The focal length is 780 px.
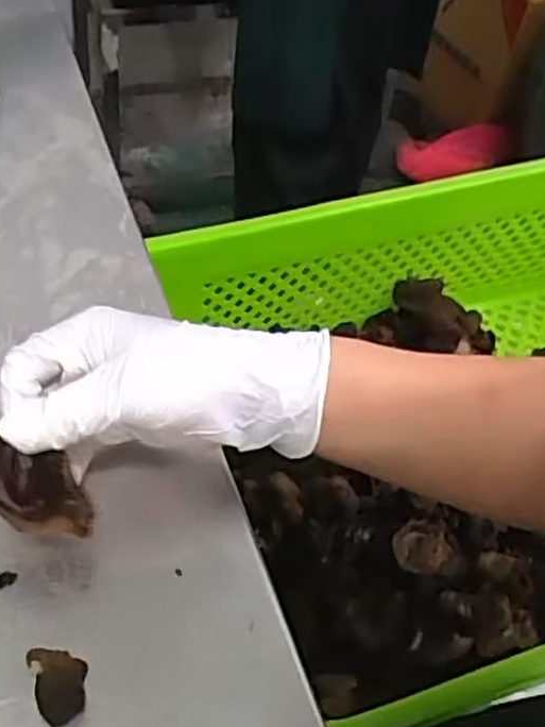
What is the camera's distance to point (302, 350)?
37.0 cm

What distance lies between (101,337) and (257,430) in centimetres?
8.6

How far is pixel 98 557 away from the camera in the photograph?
14.69 inches

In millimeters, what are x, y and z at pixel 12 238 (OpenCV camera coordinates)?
(-172, -82, 504)

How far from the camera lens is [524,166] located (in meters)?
0.76

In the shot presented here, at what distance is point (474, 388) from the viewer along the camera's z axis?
1.273ft

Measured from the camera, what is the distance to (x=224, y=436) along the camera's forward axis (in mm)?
361

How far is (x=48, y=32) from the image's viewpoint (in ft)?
2.28

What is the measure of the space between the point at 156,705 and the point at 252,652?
5.1 centimetres

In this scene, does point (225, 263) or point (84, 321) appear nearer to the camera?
point (84, 321)

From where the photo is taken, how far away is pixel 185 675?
34.5 centimetres

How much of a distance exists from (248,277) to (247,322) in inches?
2.20

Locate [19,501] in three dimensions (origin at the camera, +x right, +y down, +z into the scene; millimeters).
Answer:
(-113, 62, 335)

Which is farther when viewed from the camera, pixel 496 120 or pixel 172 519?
pixel 496 120

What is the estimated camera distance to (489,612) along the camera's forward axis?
547mm

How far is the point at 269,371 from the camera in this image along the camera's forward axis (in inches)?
14.16

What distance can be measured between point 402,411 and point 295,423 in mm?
55

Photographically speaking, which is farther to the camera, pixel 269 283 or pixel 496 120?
pixel 496 120

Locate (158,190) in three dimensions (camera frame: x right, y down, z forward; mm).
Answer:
(-247, -368, 1680)

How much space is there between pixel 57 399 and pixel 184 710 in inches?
5.89

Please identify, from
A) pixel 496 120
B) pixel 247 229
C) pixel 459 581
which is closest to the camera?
pixel 459 581

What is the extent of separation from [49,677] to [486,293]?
26.70 inches

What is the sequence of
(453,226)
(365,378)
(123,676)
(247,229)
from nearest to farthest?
1. (123,676)
2. (365,378)
3. (247,229)
4. (453,226)
